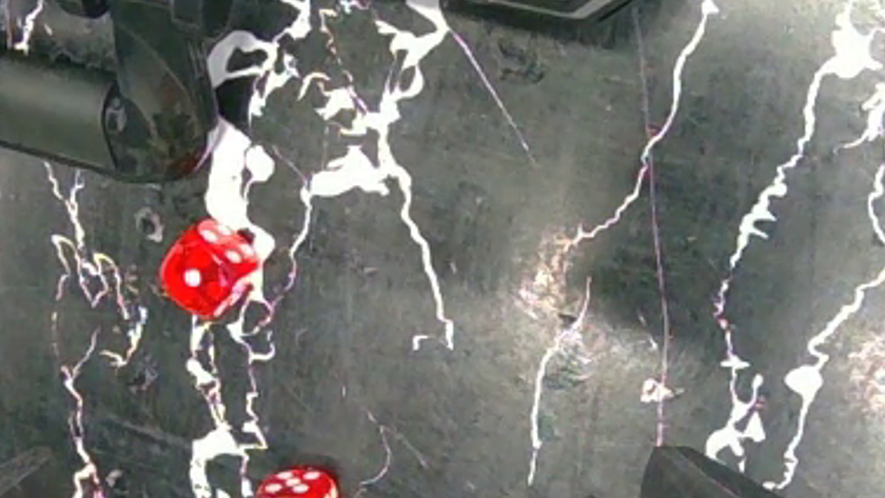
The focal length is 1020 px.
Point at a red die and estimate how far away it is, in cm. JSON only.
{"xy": [212, 259], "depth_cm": 24.2}
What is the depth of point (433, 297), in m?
0.245
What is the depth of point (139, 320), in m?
0.274
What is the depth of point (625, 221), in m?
0.225
